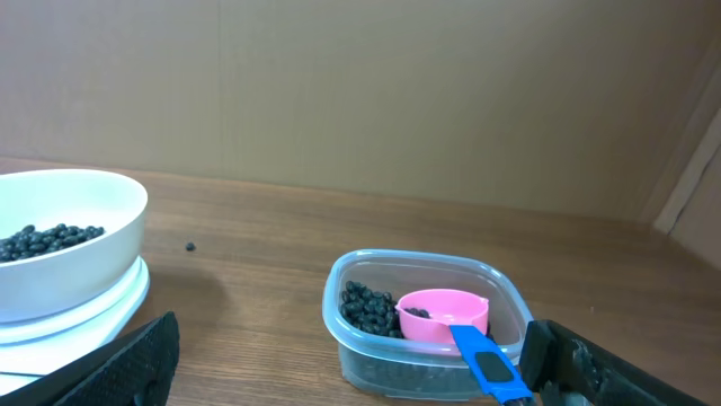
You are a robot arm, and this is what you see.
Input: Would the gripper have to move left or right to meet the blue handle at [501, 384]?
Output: Right.
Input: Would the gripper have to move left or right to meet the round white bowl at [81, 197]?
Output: Left.
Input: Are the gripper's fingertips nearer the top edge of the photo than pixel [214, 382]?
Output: Yes.
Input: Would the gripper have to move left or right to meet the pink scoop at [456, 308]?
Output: Right.
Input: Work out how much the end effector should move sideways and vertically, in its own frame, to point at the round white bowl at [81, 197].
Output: 0.278 m left and 0.076 m down.
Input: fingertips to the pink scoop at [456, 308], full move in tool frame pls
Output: 0.089 m right, 0.152 m down and 0.188 m forward.
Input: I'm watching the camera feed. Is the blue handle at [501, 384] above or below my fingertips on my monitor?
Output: Below.
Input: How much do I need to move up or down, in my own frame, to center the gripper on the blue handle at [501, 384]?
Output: 0.098 m down.
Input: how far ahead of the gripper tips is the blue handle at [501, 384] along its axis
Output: 0.066 m.
